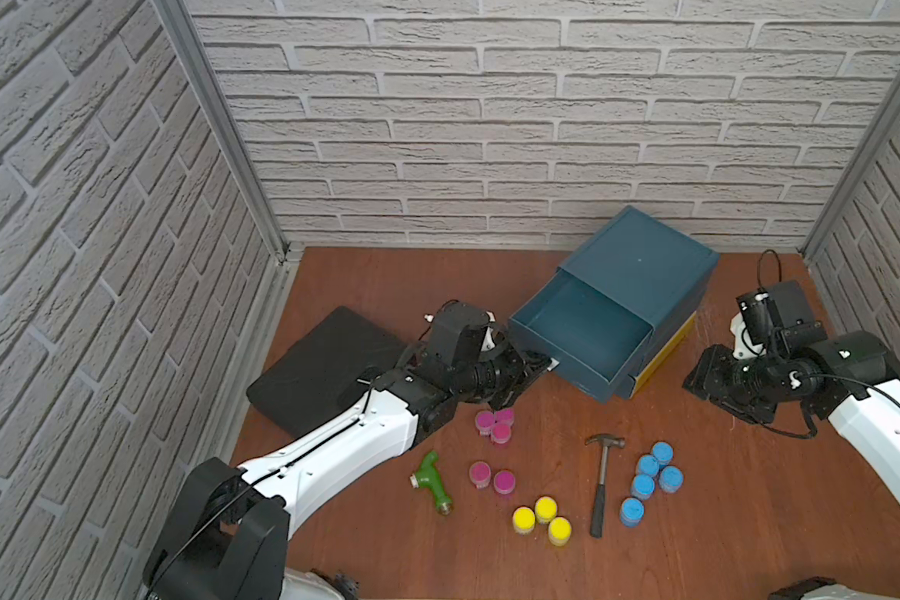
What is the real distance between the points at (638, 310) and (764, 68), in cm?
48.7
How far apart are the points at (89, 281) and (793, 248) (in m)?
1.307
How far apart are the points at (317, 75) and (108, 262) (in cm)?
45.0
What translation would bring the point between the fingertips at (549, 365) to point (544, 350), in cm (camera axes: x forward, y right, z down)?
-0.4, -0.8, -2.3
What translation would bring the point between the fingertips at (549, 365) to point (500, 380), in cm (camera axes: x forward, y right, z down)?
-9.8, -7.0, 0.8
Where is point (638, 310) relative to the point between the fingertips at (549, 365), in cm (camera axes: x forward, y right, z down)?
1.6, 13.5, -8.2
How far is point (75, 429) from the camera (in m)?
0.693
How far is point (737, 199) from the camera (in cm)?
117.4
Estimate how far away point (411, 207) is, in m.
1.190
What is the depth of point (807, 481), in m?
0.911
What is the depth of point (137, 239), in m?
0.802
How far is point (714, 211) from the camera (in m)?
1.197
